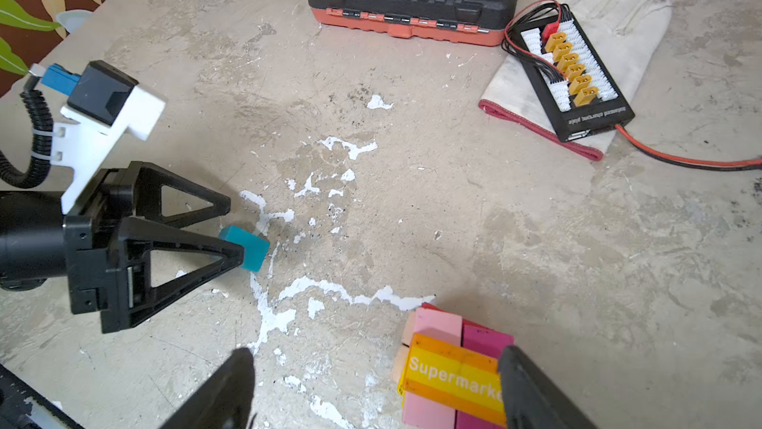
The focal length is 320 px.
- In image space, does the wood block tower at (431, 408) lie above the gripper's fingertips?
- no
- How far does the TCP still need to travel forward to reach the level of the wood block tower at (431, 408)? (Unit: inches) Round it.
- 2 in
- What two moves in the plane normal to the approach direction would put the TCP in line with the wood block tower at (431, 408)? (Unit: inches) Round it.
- 1 in to the right and 4 in down
